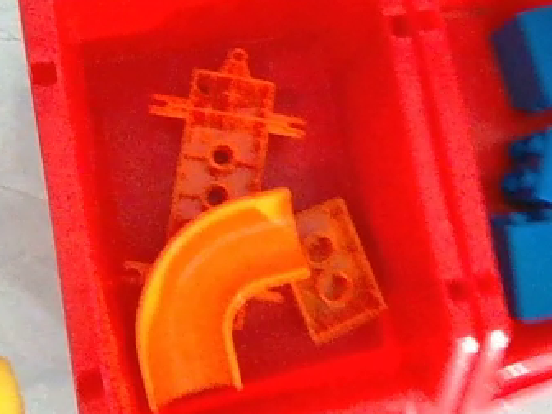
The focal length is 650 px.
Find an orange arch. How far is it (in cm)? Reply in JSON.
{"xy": [216, 294], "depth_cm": 22.7}
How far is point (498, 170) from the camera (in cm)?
29.7
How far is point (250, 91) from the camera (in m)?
0.255
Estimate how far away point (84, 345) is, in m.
0.179
